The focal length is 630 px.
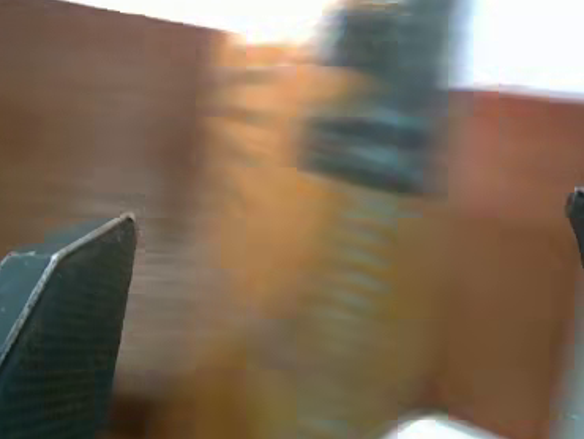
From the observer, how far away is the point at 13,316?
66mm

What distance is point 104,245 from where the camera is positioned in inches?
3.44

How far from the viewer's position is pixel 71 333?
3.01 inches

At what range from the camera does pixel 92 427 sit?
83mm

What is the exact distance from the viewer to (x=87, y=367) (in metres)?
0.08

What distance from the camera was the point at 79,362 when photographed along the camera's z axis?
78 millimetres

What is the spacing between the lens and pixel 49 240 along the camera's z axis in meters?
0.08
